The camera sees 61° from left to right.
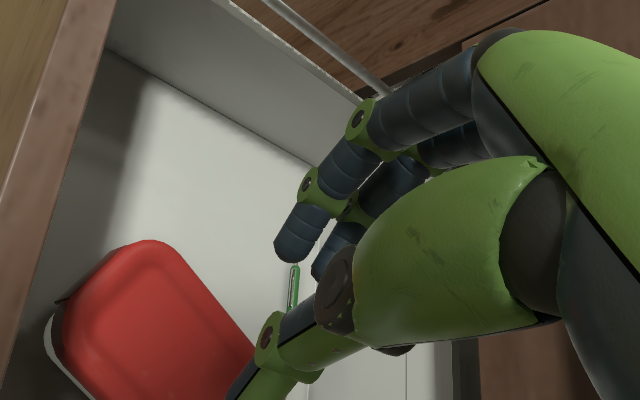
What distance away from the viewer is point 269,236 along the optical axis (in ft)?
1.741

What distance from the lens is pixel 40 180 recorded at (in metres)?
0.182

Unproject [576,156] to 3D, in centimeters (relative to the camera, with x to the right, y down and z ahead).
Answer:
(3.6, -0.6, 7.6)

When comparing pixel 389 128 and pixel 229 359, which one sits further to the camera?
pixel 229 359

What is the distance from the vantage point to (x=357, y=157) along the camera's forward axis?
0.176 metres

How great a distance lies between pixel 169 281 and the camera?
1.196 feet

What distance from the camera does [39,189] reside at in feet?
0.593

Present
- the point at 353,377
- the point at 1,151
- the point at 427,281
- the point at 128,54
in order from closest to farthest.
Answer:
the point at 427,281
the point at 1,151
the point at 128,54
the point at 353,377

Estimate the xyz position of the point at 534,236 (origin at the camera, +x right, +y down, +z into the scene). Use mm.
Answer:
(30, 5, 76)

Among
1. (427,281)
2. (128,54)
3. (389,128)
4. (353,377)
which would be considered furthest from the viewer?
(353,377)

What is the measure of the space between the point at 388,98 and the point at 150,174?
0.331 metres

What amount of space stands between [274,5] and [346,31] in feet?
0.726

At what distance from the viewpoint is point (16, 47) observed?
0.248 meters

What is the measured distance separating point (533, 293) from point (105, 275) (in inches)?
11.78

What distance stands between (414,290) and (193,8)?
36.2cm

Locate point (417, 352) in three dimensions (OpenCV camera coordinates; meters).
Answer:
(0.081, 0.127, 0.451)

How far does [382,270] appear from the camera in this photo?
0.100 m

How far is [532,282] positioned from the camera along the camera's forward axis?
0.078 meters

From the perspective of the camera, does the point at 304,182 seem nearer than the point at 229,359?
Yes

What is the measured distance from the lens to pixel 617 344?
0.060 meters

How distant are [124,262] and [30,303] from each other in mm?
76

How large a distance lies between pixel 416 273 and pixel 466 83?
5.8 cm

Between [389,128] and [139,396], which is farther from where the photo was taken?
[139,396]
